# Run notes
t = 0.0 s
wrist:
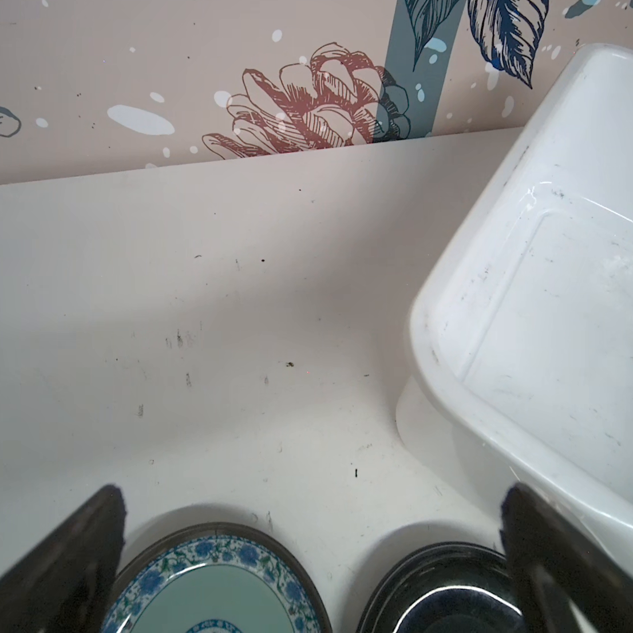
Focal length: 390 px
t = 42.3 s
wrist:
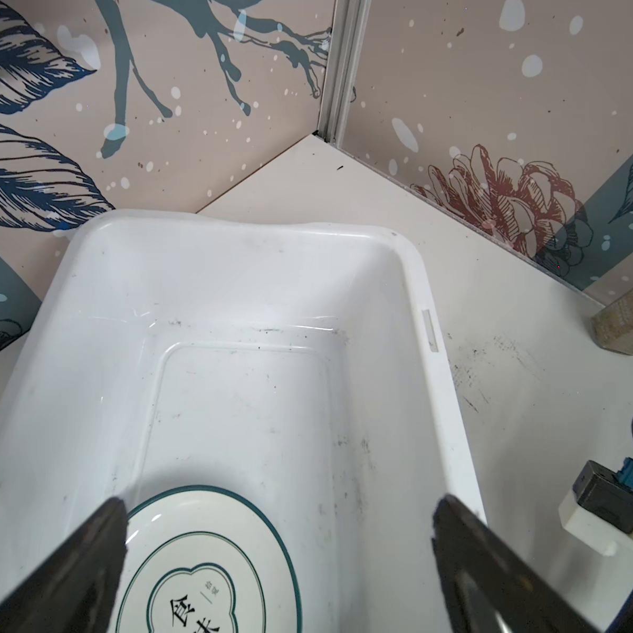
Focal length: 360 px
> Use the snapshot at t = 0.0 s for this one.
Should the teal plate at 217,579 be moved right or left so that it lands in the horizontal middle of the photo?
right
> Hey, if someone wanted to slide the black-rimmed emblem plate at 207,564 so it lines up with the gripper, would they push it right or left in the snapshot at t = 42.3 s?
right
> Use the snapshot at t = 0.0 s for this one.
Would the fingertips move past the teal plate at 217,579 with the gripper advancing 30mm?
Nope.
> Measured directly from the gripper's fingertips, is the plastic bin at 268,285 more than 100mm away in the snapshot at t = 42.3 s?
Yep.
